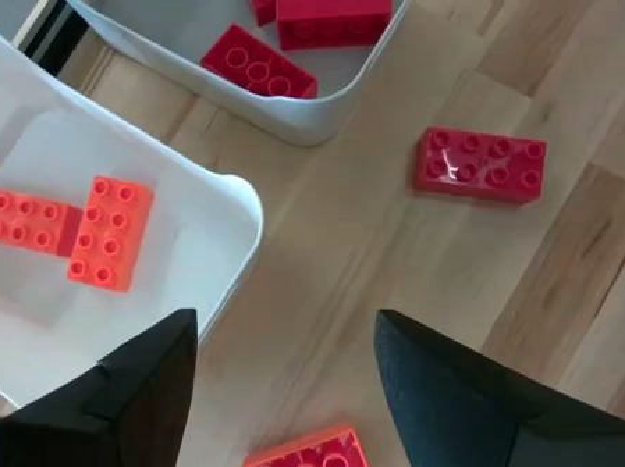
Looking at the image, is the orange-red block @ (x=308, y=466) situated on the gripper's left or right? right
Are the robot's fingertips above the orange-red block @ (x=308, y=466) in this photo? yes
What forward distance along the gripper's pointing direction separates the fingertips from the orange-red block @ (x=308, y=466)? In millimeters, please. 87 mm
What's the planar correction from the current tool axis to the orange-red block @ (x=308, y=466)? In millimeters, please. right by 19 mm, down by 129 mm
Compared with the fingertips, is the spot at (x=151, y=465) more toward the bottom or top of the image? bottom
